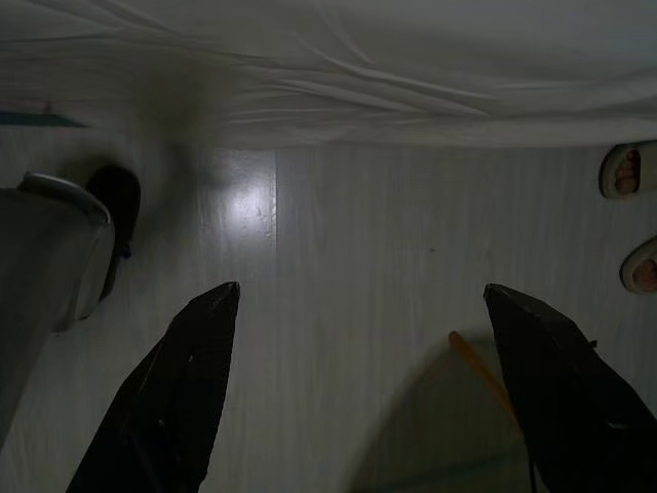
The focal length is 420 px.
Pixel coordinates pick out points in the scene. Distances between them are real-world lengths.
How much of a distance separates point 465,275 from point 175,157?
523 millimetres

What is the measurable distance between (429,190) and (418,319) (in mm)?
230

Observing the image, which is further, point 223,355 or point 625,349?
point 625,349

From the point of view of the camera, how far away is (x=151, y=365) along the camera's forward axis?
3.00 inches

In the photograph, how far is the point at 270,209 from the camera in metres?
0.64

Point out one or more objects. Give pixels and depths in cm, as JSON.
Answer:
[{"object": "pale floor", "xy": [349, 267], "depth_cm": 68.6}]

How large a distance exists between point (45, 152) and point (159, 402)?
585 millimetres

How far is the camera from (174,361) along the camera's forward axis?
0.08 m

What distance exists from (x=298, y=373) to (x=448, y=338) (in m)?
0.28

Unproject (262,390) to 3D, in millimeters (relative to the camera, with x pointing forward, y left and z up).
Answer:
(686, 109, -246)

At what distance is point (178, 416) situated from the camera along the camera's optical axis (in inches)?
2.82

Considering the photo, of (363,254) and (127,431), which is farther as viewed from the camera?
(363,254)

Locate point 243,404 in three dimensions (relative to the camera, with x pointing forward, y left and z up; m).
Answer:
(0.682, 0.138, -0.266)

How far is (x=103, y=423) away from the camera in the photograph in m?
0.07

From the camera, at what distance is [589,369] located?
0.07 m

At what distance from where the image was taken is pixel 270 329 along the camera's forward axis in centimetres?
66.6

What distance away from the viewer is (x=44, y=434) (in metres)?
0.60
